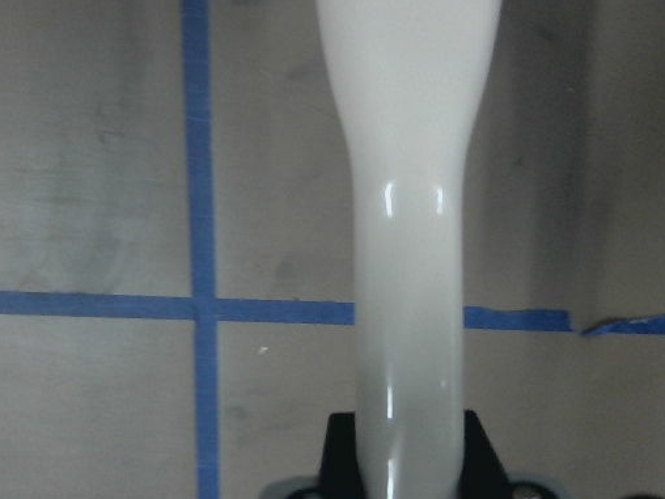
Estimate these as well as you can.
In this picture, how far from the camera is pixel (398, 29) (centimeters)? Reply in plain English. The camera is separated from pixel (398, 29) by 12.6 cm.
Compare the depth of pixel (330, 444) and pixel (609, 309); which is closer to the camera? Reply in plain English. The nearer to the camera, of pixel (330, 444) and pixel (609, 309), is pixel (330, 444).
How far does pixel (537, 160) sit from pixel (398, 29) (centimeters)? Reply in plain English. The distance from pixel (398, 29) to pixel (537, 160) is 12.8 cm.
Calculate the distance from pixel (609, 309) to pixel (330, 444). Give it in centimeters. Reply in plain English. The actual distance between pixel (609, 309) and pixel (330, 444) is close to 16.5 cm.
Please compute the straight-line distance between pixel (320, 286) and pixel (343, 335). Give it in centimeters. Reply in plain English. In the real scene, pixel (320, 286) and pixel (343, 335) are separated by 2.5 cm, point to point.
Please report the distance between the lens and pixel (320, 286). Give it in centimeters. Reply in plain English. Pixel (320, 286) sits 25.1 cm from the camera.
Can you tell how far pixel (623, 262) is from the camera (centimeters)? Reply in plain English. The scene depth at pixel (623, 262) is 24.7 cm.
Please report the distance between the lens and pixel (343, 335). Give it in centimeters. Reply in plain English. Pixel (343, 335) lies at roughly 25.8 cm from the camera.
